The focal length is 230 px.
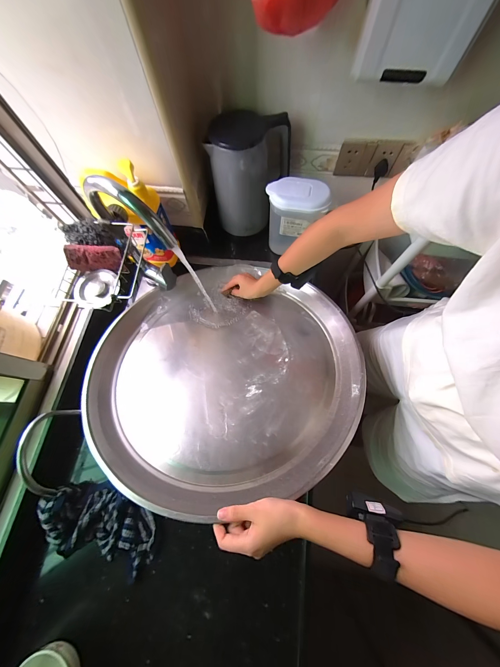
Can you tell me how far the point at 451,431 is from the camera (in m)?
0.35

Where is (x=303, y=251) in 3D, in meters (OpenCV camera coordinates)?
(0.094, -0.145, 0.409)

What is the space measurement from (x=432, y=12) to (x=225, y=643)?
1101 mm

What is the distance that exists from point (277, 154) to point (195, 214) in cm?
27.3

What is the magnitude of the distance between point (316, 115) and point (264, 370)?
587 millimetres

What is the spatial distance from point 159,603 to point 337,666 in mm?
554

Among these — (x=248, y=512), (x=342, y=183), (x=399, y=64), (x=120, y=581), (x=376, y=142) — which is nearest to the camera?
(x=248, y=512)

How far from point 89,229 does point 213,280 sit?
31.9 cm

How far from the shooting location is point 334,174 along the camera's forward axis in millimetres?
656

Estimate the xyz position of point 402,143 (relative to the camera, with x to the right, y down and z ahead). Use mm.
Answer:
(372, -464, 565)

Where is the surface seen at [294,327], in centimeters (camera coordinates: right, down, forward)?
(11.5, -1.6, 59.3)

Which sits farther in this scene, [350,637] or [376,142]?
[350,637]

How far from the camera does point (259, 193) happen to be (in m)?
0.59

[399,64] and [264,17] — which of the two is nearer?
[264,17]

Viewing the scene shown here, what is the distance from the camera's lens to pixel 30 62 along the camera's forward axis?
15.11 inches

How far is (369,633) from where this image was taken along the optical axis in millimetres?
689

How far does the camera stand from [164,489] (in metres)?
0.38

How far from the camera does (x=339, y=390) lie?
1.573 ft

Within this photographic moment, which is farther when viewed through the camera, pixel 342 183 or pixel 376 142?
pixel 342 183

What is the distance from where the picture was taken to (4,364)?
0.49m

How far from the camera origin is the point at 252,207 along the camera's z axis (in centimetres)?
62.8

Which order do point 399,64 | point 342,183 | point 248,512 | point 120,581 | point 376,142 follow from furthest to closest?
1. point 342,183
2. point 376,142
3. point 120,581
4. point 399,64
5. point 248,512

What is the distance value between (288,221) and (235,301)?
24.4 cm
